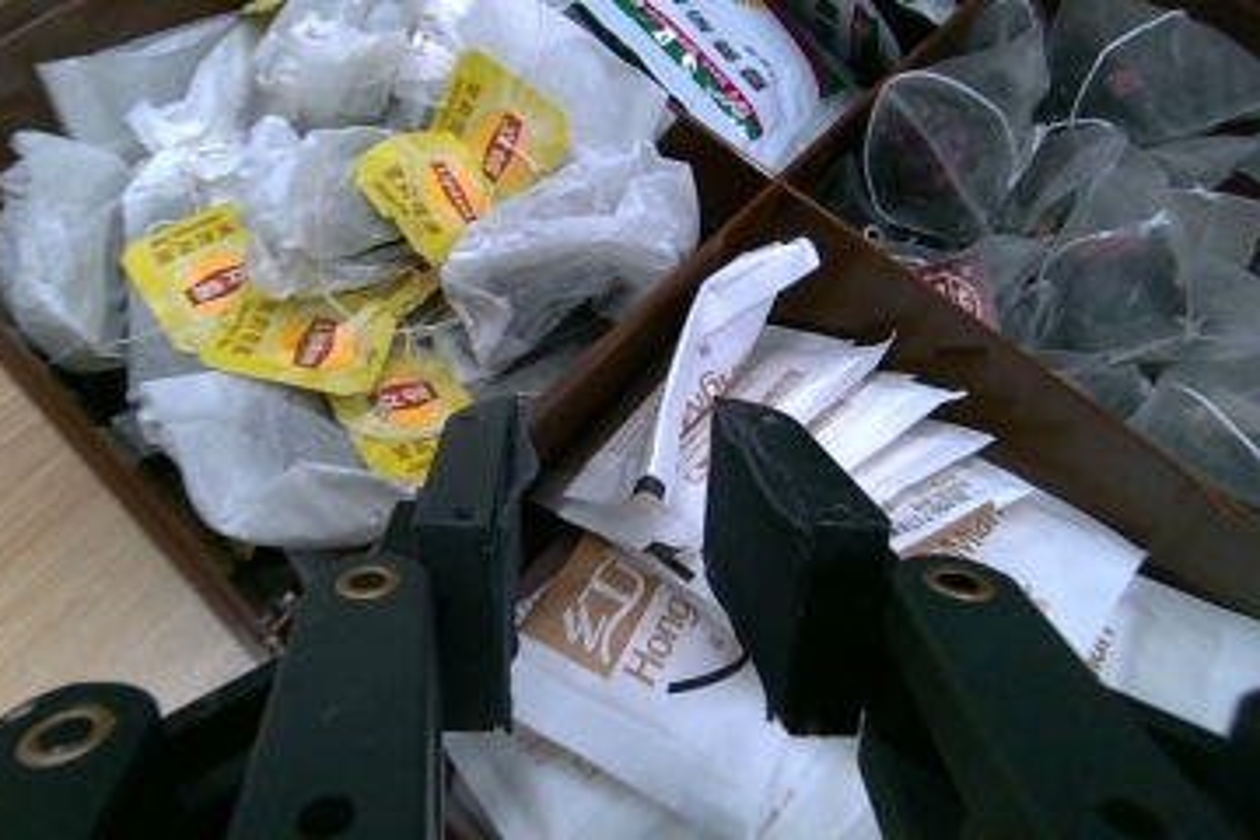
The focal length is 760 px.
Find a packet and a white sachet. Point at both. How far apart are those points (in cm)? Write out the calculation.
Packet: at (309, 344), depth ≈ 14.6 cm
White sachet: at (285, 488), depth ≈ 11.6 cm
Difference in the image plane ≈ 2.6 cm
Depth difference = 14.6 − 11.6 = 3.0 cm
Distance = √(difference in the image plane² + depth difference²) = √(2.6² + 3.0²) = 4.0 cm
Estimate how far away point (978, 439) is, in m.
0.144
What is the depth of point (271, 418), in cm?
13.3
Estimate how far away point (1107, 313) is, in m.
0.155
